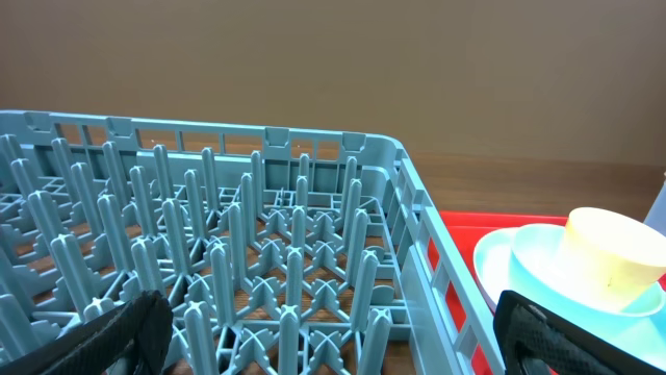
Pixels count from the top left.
Distance from camera to the spot at (132, 147): does it exceed 22 centimetres? (yes/no)
=> yes
How far is the spot at (321, 341) from me, looking through this camera? [centimeters] Say it as you would aloud.
=> twenty-five centimetres
Tell me how far into the scene the spot at (496, 247) sits, measured from the camera. [centimeters] Say it as you would aloud.
=> thirty-eight centimetres
